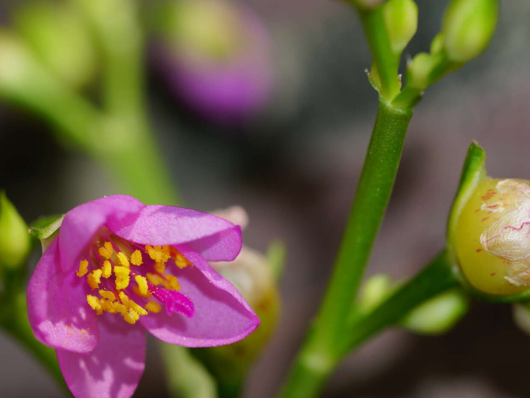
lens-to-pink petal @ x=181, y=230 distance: 5.2 centimeters.
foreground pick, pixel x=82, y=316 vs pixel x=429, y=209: Pixel x=82, y=316.
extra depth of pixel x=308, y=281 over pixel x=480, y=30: 3.5 centimeters.
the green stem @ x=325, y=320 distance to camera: 6.0 centimeters.
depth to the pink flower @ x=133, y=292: 5.7 centimeters.
